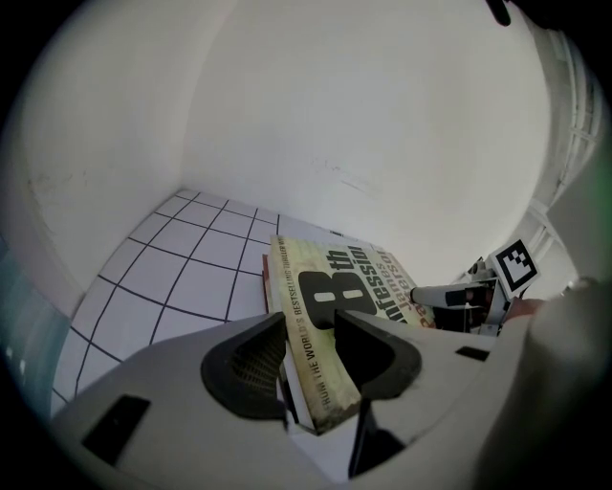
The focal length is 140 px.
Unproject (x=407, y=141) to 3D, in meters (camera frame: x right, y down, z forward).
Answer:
(0.235, -0.240, 0.253)

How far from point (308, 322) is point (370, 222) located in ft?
1.192

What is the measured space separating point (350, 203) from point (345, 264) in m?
0.224

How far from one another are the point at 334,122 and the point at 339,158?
0.072 meters

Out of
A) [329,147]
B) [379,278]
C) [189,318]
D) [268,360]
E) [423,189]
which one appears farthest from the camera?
[423,189]

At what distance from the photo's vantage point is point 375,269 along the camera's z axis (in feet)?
0.632

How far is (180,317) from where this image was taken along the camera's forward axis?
10.6 cm

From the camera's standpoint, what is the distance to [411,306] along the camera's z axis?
0.165 metres

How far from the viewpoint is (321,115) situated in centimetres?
21.6

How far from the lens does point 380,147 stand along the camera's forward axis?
264mm

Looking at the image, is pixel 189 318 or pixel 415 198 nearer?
pixel 189 318

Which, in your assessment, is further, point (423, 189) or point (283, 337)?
point (423, 189)

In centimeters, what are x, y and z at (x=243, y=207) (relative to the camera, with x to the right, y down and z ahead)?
(-13.5, -7.8, 28.7)

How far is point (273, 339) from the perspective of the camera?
0.072 meters

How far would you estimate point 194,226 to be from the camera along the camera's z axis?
0.638 feet

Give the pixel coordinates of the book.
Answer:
(335, 278)

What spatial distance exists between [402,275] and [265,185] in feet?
1.030

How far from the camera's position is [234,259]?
188 mm
